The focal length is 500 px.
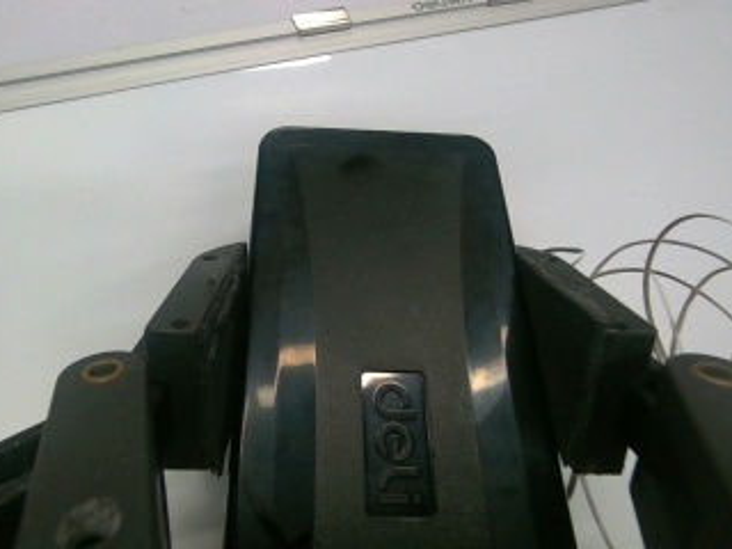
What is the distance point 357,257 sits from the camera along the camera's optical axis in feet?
0.292

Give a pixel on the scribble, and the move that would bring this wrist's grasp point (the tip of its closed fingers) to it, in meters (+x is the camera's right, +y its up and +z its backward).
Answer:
(682, 275), offset (0.082, 0.007, -0.021)

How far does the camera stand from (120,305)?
0.114 metres

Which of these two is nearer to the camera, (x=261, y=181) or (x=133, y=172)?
(x=261, y=181)

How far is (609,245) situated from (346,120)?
8.1 cm

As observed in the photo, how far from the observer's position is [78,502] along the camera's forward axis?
0.045 meters

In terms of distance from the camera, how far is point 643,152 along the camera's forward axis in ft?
0.527

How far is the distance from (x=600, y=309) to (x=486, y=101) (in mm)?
103

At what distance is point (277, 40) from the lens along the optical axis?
15.7 cm

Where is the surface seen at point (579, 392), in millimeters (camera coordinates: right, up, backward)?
(31, -17, -76)

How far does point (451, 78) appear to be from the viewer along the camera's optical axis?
163mm

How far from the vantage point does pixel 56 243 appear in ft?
0.389

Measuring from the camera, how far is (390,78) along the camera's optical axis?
0.521 feet

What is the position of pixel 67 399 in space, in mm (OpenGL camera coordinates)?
(-37, -16, -59)

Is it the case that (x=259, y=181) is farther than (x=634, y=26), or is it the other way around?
(x=634, y=26)

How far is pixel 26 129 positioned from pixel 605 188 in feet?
0.547

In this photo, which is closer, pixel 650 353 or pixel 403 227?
pixel 650 353

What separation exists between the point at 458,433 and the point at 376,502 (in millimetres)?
16
